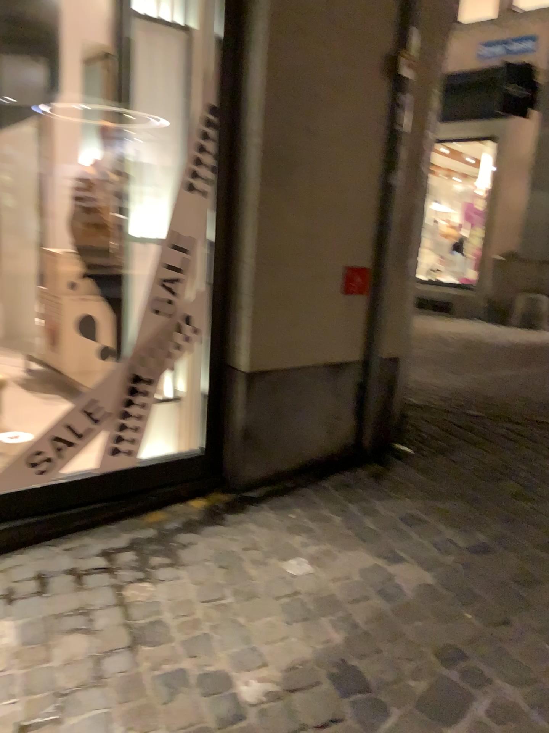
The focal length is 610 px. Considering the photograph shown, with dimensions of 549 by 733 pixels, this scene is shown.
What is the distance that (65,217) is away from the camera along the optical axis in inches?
162

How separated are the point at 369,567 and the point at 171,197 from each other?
4.89 ft

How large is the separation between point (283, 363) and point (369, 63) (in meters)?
1.30

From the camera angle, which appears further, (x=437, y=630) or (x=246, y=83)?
(x=246, y=83)

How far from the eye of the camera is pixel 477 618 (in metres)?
1.78

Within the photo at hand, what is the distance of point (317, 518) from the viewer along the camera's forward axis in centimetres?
233

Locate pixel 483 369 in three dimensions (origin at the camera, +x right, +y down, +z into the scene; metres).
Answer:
(1.52, 0.08, 4.40)

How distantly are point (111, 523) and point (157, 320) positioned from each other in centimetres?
78

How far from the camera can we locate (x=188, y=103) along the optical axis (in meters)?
2.23

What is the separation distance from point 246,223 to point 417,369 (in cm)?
240

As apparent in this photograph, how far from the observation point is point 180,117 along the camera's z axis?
7.31 ft

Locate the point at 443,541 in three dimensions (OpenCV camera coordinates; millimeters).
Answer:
(602, 647, 2156)

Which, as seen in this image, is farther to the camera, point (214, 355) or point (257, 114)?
point (214, 355)

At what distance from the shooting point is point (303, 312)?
8.54 ft

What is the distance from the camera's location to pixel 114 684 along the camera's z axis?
1.54 metres

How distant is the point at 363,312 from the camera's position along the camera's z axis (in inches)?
111

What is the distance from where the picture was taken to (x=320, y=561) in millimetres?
2059

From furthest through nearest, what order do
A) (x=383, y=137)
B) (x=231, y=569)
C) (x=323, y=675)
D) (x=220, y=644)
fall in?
(x=383, y=137), (x=231, y=569), (x=220, y=644), (x=323, y=675)

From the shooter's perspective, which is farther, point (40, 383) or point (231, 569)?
point (40, 383)

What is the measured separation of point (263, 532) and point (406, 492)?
652mm

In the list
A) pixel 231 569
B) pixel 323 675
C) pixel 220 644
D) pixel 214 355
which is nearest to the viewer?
pixel 323 675

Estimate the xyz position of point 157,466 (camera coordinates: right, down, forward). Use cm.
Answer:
(-47, 44, 247)

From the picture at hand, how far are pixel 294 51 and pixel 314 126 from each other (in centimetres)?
28
